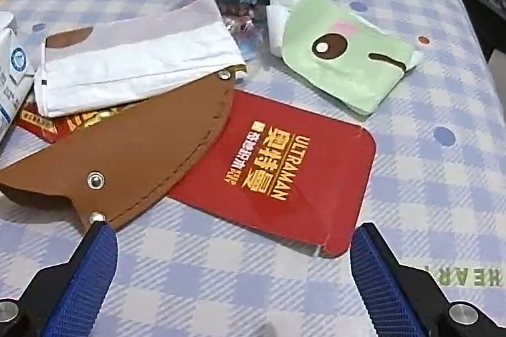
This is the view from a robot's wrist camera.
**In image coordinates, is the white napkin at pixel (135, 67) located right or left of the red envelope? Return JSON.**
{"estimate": "left"}

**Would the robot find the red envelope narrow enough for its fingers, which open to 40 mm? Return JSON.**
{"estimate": false}

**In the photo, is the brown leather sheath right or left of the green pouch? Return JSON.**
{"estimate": "left"}

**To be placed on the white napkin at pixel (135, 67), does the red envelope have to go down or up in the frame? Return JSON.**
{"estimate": "up"}

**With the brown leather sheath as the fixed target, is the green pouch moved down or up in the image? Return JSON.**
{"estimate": "down"}

